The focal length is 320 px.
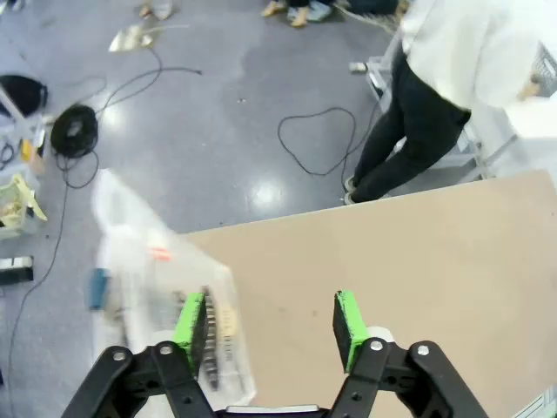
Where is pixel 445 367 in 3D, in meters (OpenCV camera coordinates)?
(0.057, 0.050, 0.085)

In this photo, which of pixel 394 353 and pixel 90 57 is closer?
pixel 394 353

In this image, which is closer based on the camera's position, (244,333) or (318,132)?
(244,333)

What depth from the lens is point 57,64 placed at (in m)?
1.853

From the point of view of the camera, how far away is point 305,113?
1.719 meters

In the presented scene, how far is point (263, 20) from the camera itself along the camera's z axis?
1998 mm

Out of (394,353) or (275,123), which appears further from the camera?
(275,123)

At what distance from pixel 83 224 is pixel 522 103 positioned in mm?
2022

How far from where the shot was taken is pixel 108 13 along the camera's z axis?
2042mm

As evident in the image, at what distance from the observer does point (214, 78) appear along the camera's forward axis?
5.866ft

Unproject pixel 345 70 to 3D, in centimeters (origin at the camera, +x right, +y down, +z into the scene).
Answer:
(46.9, -93.6, 186.1)

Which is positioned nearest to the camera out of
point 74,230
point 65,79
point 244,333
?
point 244,333

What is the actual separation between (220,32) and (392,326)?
212.9 centimetres

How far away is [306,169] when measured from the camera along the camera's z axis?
1597mm

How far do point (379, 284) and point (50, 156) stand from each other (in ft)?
6.465

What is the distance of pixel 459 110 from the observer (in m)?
0.751

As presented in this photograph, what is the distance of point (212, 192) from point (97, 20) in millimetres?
2005

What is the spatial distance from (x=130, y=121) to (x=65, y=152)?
0.449 m

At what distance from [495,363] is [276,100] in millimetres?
1643

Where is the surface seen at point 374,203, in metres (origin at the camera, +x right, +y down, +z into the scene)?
(0.208, -0.025, 0.621)

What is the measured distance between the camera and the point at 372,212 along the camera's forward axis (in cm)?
61.4

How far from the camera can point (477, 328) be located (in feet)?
1.759

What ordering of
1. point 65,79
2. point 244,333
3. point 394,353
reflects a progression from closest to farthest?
point 394,353 < point 244,333 < point 65,79
